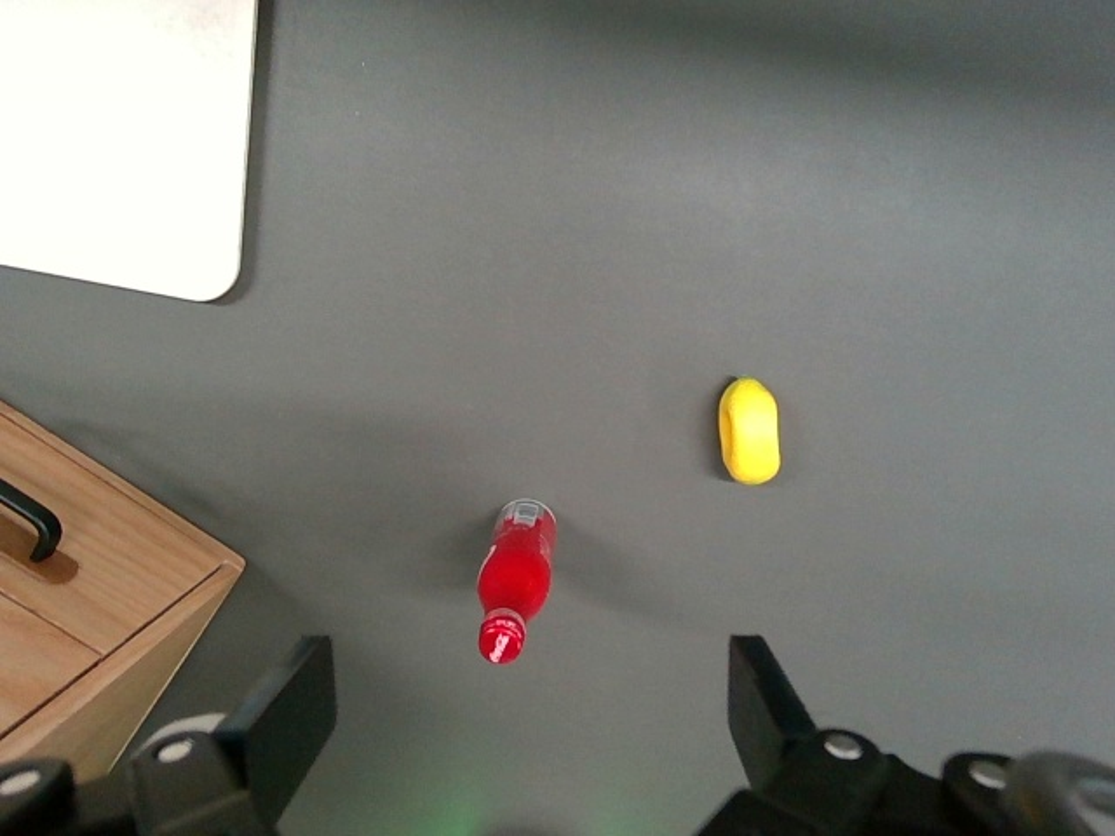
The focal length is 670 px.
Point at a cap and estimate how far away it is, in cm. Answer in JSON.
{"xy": [506, 627], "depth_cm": 42.0}
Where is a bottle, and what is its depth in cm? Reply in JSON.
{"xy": [513, 584], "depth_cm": 46.5}
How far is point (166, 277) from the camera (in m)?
0.541
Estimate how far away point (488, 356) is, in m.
0.556
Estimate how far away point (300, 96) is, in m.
0.511
